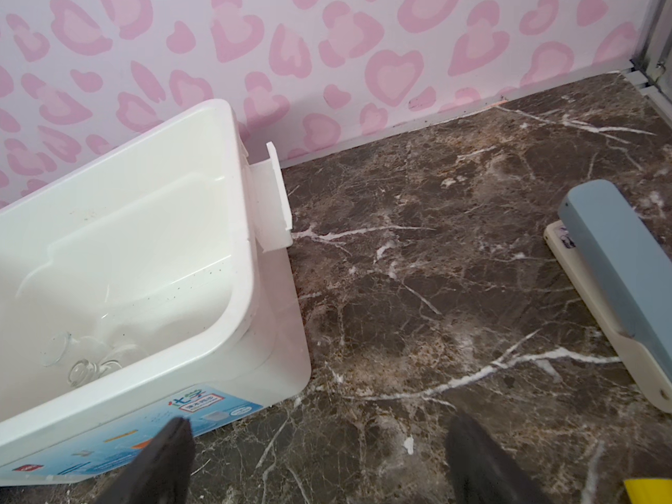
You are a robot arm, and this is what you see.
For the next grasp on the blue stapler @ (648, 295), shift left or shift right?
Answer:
right
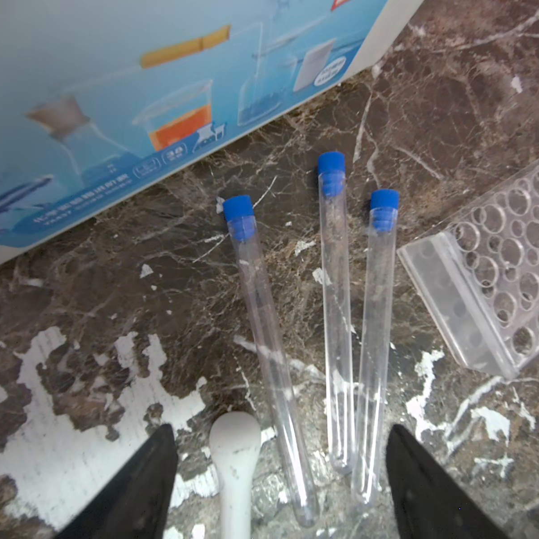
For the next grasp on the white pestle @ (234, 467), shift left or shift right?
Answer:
left
